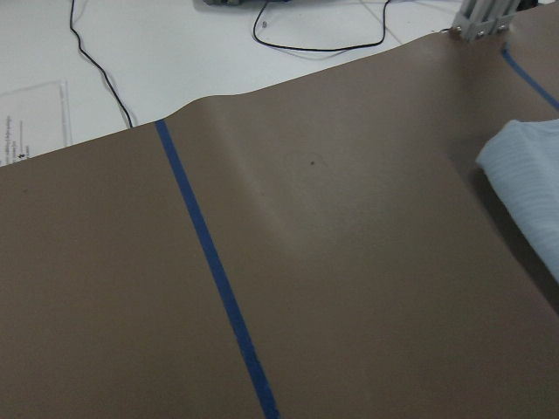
Of point 287,122 and point 269,386, the one farther from the camera is point 287,122.
The image puts point 504,289 at a depth of 12.8 inches.
The image puts point 129,394 at a depth of 11.1 inches.
The distance separating point 129,394 and point 504,289 is roughly 11.6 inches.
Between point 62,405 and point 239,214, the nearer to the camera turns out to be point 62,405.
The direct distance between point 269,386 and point 62,405 works out to 5.6 inches.
